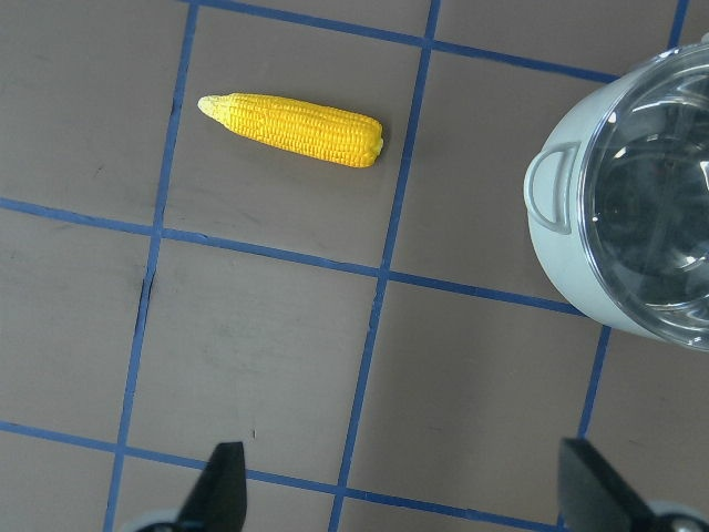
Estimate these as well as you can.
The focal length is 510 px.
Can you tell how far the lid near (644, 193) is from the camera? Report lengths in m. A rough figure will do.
0.49 m

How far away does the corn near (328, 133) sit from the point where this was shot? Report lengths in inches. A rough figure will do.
19 in

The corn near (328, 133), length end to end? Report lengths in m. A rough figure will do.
0.18 m

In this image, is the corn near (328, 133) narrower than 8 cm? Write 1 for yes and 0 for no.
1

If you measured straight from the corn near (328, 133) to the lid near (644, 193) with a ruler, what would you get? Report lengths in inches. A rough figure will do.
12 in

